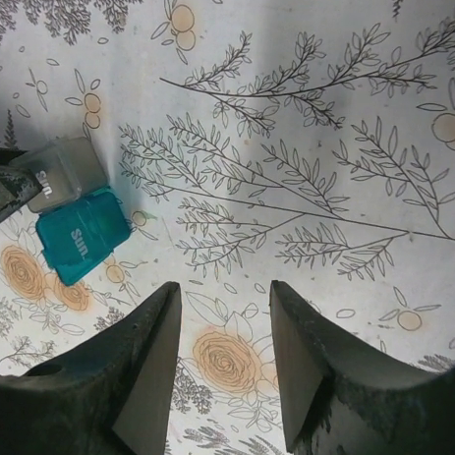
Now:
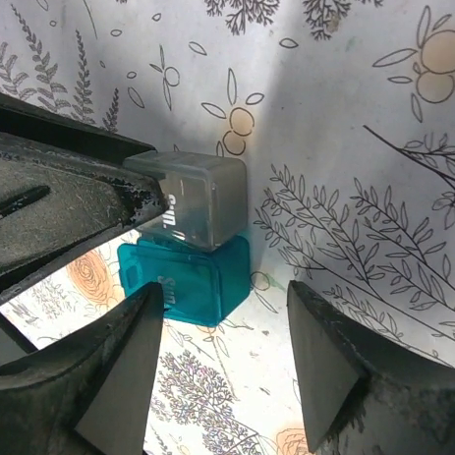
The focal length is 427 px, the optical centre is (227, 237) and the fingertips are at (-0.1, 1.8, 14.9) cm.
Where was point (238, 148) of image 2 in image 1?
[95, 122]
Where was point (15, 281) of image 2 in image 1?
out of view
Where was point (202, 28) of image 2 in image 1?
[51, 47]
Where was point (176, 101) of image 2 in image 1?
[49, 104]
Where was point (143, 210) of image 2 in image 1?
[24, 192]
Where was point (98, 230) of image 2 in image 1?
out of view
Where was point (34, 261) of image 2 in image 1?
out of view
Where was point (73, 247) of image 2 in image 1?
out of view
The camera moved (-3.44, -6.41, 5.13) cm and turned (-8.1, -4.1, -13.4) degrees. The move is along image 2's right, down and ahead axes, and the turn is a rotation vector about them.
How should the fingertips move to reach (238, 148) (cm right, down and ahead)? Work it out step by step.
In image 1: (95, 122)
Lens distortion: small
Corrected for the turn = (95, 122) rotated by (8.1, 4.1, 13.4) degrees = (160, 32)
Disparity in y = 32 - 148 = -116 px
Pixels from centre = 32 - 237 = -205 px
Depth = (focal length · move down - pixels from centre · move ahead) / disparity = (427 · (-6.41) - (-205) · 5.13) / (-116) = (-2737.07 - (-1051.65)) / (-116) = -1685.42 / (-116) = 14.5 cm
Right of the camera = (x - centre x) · depth / focal length = (238 - 227) · 14.5 / 427 = 0.4 cm
Down from the camera = (y - centre y) · depth / focal length = (148 - 237) · 14.5 / 427 = -3.0 cm
From the fingertips = (right, down, depth) - fingertips = (0.4, -3.0, 14.5) - (-0.1, 1.8, 14.9) = (0.5, -4.8, -0.4) cm
Is that point where the fingertips would close? no
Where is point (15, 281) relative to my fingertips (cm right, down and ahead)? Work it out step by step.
In image 1: out of view, so can't triangulate
Estimated depth ≈ 13.5 cm
Right of the camera = (x - centre x) · depth / focal length = (15 - 227) · 13.5 / 427 = -6.7 cm
Down from the camera = (y - centre y) · depth / focal length = (281 - 237) · 13.5 / 427 = 1.4 cm
From the fingertips = (right, down, depth) - fingertips = (-6.7, 1.4, 13.5) - (-0.1, 1.8, 14.9) = (-6.6, -0.4, -1.4) cm
Is that point where the fingertips would close? no
